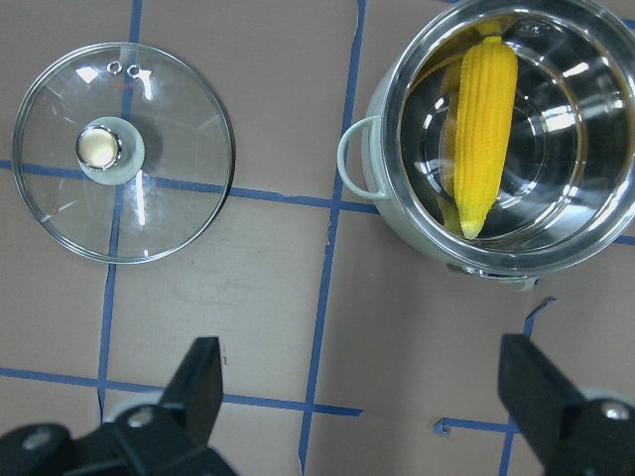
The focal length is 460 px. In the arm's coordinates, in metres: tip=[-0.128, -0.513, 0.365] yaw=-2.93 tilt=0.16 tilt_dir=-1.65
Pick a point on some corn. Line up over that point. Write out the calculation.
Corn: pixel (490, 63)
Where the gripper would land: (329, 252)
Error right in the image ≈ 0.147 m
Error up in the image ≈ 0.178 m
Image right, in the arm's axes = (cos(yaw), sin(yaw)) = (cos(-2.93), sin(-2.93)) = (-0.978, -0.210)
Image up, in the arm's axes = (-sin(yaw), cos(yaw)) = (0.210, -0.978)
Move = error right * image right + error up * image up = 0.147 * (-0.978, -0.210) + 0.178 * (0.210, -0.978) = (-0.106, -0.205) m
Target = tip + move = (-0.128, -0.513) + (-0.106, -0.205) = (-0.234, -0.718) m
Length of the move = sqrt((-0.106)^2 + (-0.205)^2) = 0.231 m
Lined up before the move (within 0.02 m)? 0.231 >= 0.02, so no
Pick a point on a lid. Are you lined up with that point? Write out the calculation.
Lid: pixel (122, 158)
Where the gripper would land: (329, 252)
Error right in the image ≈ -0.204 m
Error up in the image ≈ 0.102 m
Image right, in the arm's axes = (cos(yaw), sin(yaw)) = (cos(-2.93), sin(-2.93)) = (-0.978, -0.210)
Image up, in the arm's axes = (-sin(yaw), cos(yaw)) = (0.210, -0.978)
Move = error right * image right + error up * image up = -0.204 * (-0.978, -0.210) + 0.102 * (0.210, -0.978) = (0.221, -0.057) m
Target = tip + move = (-0.128, -0.513) + (0.221, -0.057) = (0.093, -0.570) m
Length of the move = sqrt(0.221^2 + (-0.057)^2) = 0.228 m
Lined up (within 0.02 m)? 0.228 >= 0.02, so no
